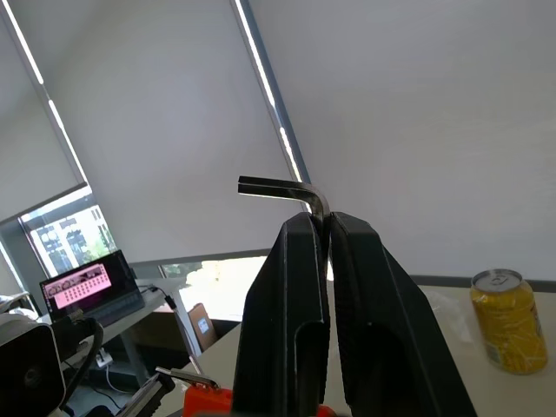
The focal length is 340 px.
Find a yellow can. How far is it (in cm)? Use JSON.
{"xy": [502, 299], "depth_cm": 36.2}
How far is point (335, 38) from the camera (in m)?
0.641
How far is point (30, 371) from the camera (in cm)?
15.3
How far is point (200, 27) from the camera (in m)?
0.820
